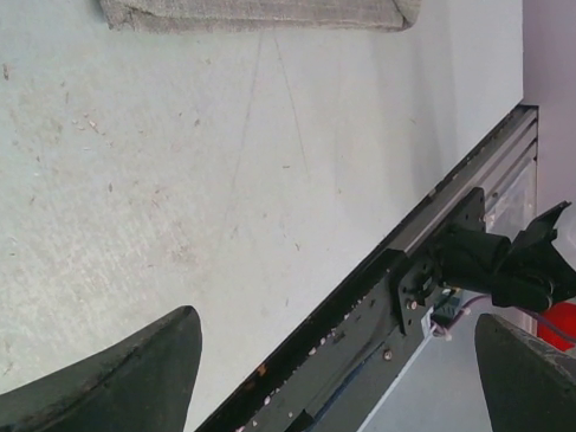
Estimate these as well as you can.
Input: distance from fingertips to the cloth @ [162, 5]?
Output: 192 mm
